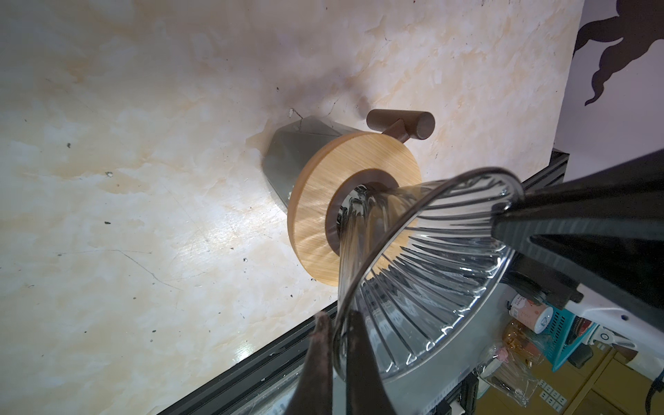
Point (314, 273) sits 14.7 centimeters from the camera.
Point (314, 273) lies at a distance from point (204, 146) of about 13.4 centimeters.
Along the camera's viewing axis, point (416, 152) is 30.5 centimeters out.
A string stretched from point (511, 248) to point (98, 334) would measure 31.7 centimeters.
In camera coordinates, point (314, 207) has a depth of 13.3 centimeters.
